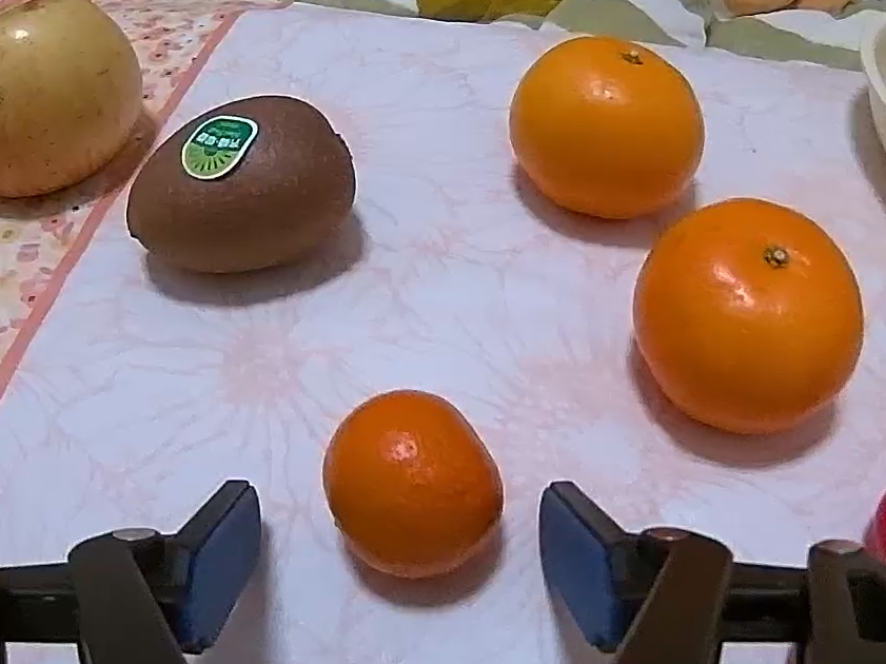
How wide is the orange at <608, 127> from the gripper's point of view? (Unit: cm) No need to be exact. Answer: About 6 centimetres
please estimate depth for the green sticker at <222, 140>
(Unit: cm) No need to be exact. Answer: About 20 centimetres
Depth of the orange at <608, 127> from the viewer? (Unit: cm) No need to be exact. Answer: About 21 centimetres
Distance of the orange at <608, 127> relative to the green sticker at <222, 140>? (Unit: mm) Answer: About 106 millimetres
